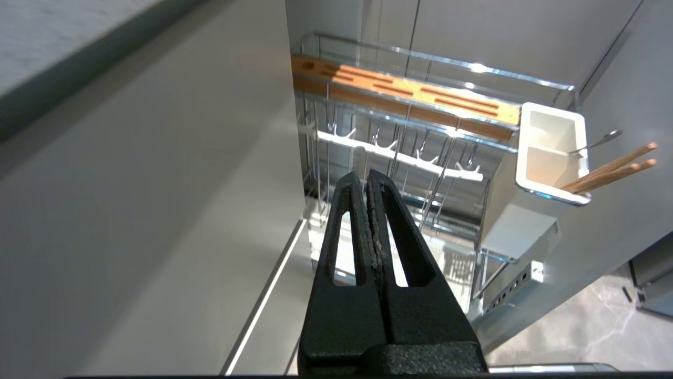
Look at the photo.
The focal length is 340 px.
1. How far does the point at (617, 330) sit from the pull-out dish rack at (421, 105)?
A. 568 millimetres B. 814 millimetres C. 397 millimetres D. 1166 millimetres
B.
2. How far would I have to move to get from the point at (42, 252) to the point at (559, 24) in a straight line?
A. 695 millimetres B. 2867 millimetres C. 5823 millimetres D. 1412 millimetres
A.
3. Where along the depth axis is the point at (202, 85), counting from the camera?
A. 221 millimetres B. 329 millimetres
A.
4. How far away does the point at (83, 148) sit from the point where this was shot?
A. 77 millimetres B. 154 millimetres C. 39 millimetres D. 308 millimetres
B.
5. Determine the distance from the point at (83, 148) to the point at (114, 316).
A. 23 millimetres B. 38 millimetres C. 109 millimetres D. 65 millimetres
C.
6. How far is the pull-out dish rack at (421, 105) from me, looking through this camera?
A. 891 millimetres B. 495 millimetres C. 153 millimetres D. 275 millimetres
B.
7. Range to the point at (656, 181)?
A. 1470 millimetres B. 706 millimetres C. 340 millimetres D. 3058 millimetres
C.
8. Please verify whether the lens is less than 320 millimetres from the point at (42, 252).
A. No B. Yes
B.
